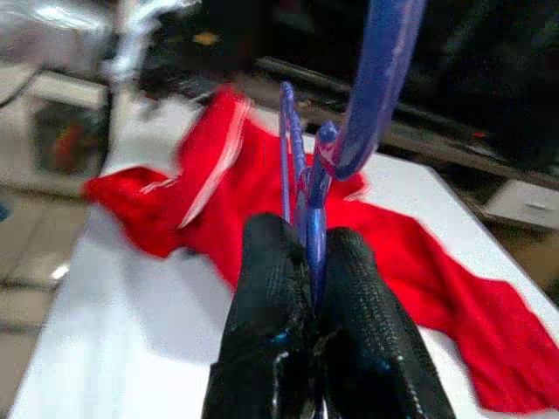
The real-world distance between the point at (320, 173) and the point at (386, 306) is approximately 1.3 in.
Along the camera's viewing axis, the point at (386, 306) is 2.5 in out.
Going straight from the point at (494, 381) to the point at (102, 186) covers 18.6 in.
The point at (102, 186) appears at a camera distance of 15.3 in.
The depth of the point at (320, 173) is 3.2 in.
In this image, the depth of the point at (121, 150) is roughly 18.7 in.
Along the camera's viewing axis, the point at (494, 381) is 14.8 in out.
The estimated depth of the point at (472, 374) from the camera is 15.3 in.
